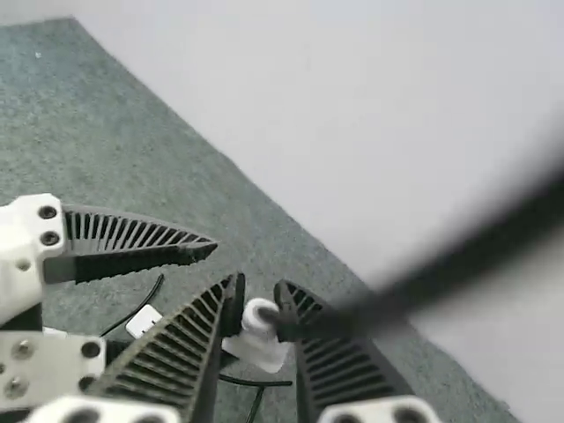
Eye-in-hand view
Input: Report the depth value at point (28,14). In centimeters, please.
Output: 64.7 cm
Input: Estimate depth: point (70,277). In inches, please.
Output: 5.9 in
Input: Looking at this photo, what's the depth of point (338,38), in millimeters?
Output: 431 mm
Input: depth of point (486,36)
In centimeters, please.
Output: 35.7 cm
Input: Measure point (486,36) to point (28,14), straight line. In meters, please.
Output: 0.691 m
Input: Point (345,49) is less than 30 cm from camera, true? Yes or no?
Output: no
